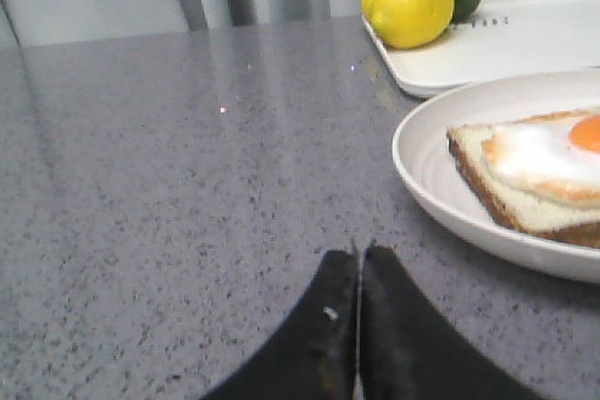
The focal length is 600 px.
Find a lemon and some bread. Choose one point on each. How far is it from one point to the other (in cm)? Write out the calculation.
Lemon: pixel (411, 11), depth ≈ 50.8 cm
Bread: pixel (520, 211), depth ≈ 25.0 cm
Offset in the image plane ≈ 14.4 cm
Depth offset = 50.8 - 25.0 = 25.8 cm
Total distance = sqrt(offset in the image plane^2 + depth offset^2) = sqrt(14.4^2 + 25.8^2) = 29.5 cm
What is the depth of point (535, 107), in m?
0.370
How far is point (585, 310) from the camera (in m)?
0.220
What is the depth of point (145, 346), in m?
0.223
